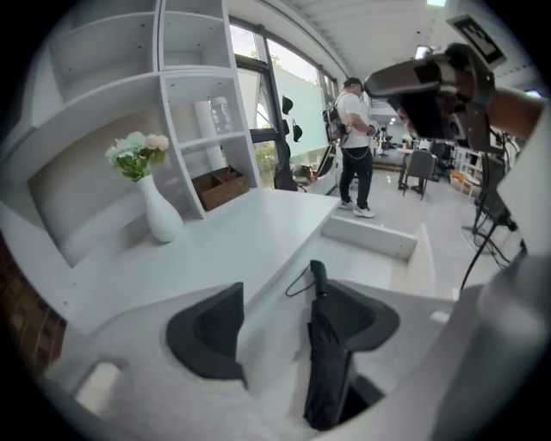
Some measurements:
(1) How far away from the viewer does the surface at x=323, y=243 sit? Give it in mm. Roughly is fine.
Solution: The surface at x=323, y=243 sits about 406 mm away.
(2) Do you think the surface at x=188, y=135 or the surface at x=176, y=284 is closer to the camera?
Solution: Going with the surface at x=176, y=284.
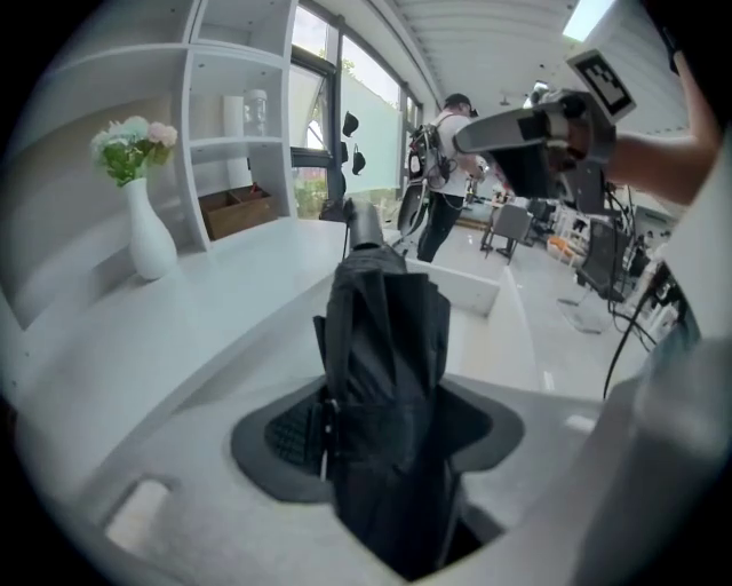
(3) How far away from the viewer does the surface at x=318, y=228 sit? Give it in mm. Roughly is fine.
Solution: The surface at x=318, y=228 sits about 395 mm away.
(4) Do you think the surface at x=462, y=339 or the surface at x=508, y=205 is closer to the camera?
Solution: Going with the surface at x=462, y=339.
